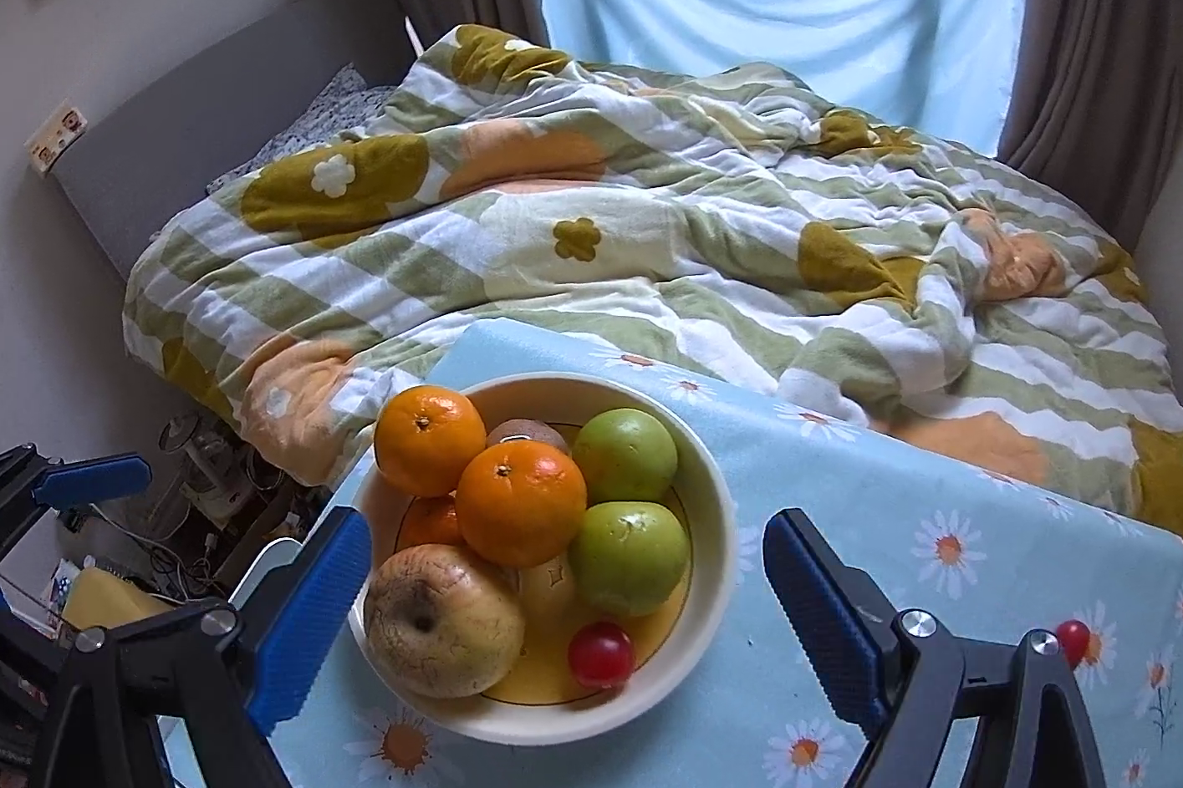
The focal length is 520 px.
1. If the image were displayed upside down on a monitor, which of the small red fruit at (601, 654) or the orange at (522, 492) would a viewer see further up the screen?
The small red fruit.
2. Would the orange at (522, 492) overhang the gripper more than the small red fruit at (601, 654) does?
Yes.
